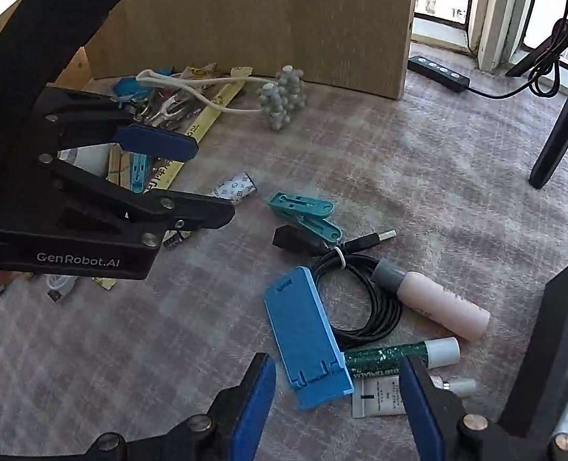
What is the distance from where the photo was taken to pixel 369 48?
0.804 ft

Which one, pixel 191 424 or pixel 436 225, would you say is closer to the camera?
pixel 191 424

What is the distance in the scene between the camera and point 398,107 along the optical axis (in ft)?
0.863

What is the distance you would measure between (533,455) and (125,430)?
0.751ft

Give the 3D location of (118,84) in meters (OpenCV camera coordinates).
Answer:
(-0.255, -0.226, 0.409)

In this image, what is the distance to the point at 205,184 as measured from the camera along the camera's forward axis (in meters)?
0.261

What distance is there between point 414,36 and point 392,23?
132 mm

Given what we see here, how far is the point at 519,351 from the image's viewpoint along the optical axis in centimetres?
14.4

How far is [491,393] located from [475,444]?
116mm

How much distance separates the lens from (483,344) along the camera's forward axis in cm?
15.1

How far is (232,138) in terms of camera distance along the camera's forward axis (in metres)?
0.283

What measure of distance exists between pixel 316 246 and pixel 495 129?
0.197 meters

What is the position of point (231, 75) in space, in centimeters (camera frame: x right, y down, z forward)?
(-6.2, -16.9, 32.4)

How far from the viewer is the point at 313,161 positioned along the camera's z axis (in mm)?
248

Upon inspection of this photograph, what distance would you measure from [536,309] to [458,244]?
69 mm

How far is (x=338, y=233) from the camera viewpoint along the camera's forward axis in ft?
0.685

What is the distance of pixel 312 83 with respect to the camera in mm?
304

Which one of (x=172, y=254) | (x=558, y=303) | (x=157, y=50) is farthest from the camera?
(x=157, y=50)

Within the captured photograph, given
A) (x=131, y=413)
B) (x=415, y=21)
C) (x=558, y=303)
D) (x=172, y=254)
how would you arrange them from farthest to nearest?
(x=415, y=21)
(x=172, y=254)
(x=131, y=413)
(x=558, y=303)

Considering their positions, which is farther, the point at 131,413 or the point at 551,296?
the point at 131,413

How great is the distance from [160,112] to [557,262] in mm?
367

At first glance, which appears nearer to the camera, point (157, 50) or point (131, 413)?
point (131, 413)

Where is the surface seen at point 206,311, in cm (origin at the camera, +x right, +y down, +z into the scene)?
(-5.2, 5.1, 20.3)
